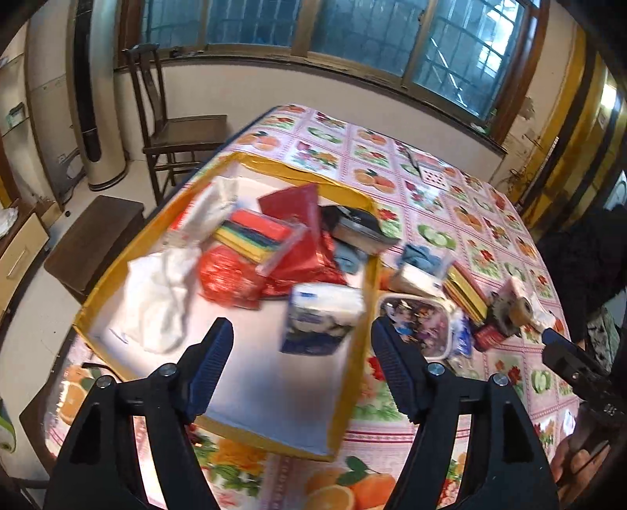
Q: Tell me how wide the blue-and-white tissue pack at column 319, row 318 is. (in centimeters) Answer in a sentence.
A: The real width of the blue-and-white tissue pack at column 319, row 318 is roughly 5.1 centimeters.
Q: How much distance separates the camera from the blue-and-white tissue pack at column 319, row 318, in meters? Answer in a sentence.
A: The camera sees the blue-and-white tissue pack at column 319, row 318 at a depth of 0.163 meters.
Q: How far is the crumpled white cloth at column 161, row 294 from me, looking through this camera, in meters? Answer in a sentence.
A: The crumpled white cloth at column 161, row 294 lies at roughly 0.175 meters from the camera.
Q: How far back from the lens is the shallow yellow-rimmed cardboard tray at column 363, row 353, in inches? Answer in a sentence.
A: In camera coordinates, the shallow yellow-rimmed cardboard tray at column 363, row 353 has a depth of 7.3 inches.
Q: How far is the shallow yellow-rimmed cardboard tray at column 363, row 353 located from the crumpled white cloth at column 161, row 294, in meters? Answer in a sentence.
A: In the real scene, the shallow yellow-rimmed cardboard tray at column 363, row 353 and the crumpled white cloth at column 161, row 294 are separated by 0.175 meters, point to point.
